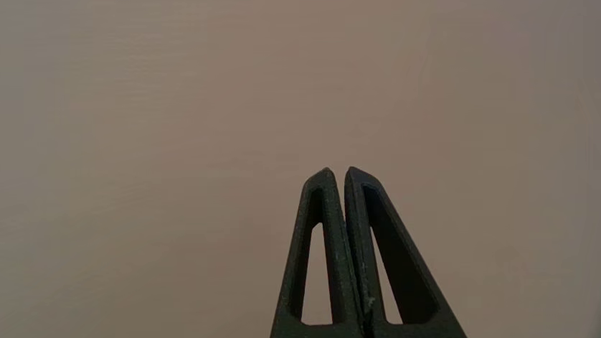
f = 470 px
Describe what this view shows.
A dark gripper with cut-out openings points up from the bottom of the view, its tips close together. Behind it is a plain, dull pinkish-beige surface that fills nearly the whole picture. No separate object to pick up is clearly visible.
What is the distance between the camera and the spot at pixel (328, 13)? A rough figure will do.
Seen from the camera, the spot at pixel (328, 13) lies at a depth of 30 centimeters.
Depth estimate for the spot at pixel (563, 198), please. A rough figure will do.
Judging by eye, the spot at pixel (563, 198) is 57 centimeters from the camera.
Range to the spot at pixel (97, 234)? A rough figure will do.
Seen from the camera, the spot at pixel (97, 234) lies at a depth of 22 centimeters.
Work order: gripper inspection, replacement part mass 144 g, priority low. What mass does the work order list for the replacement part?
144 g
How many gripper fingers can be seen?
Two gripper fingers can be seen.
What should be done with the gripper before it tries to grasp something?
Spread its jaws apart first.
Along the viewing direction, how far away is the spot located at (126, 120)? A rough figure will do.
The distance between the lens and the spot located at (126, 120) is 22 centimeters.
